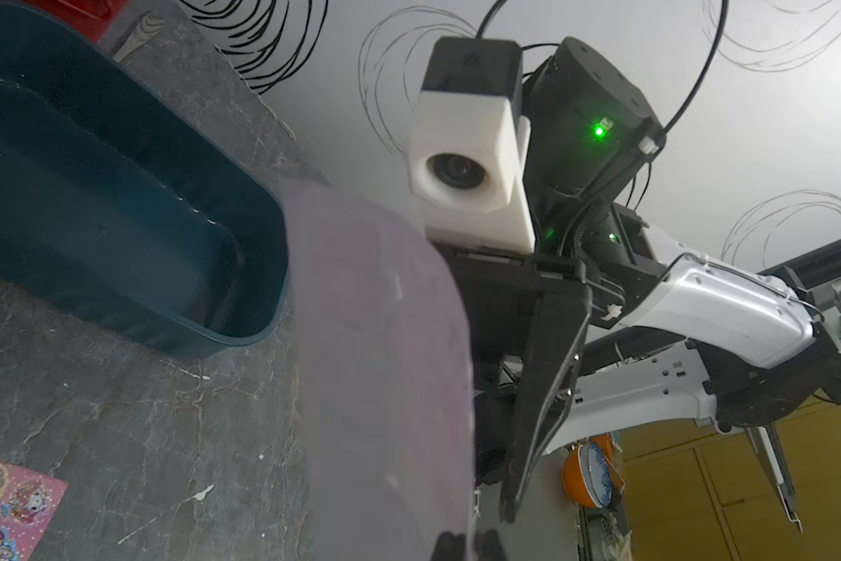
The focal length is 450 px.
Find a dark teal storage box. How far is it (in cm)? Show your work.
Position in the image: (21, 155)
Endpoints: (19, 284), (122, 71)
Size in the image = √((122 − 19)² + (284 − 71)²) = 237 px
Real size ≈ 16.5 cm
Distance from the camera = focal length × real size ÷ size in the image = 450 × 16.5 ÷ 237 = 31.3 cm
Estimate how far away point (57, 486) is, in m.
0.266
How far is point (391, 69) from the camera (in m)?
0.597
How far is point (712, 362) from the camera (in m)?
0.442
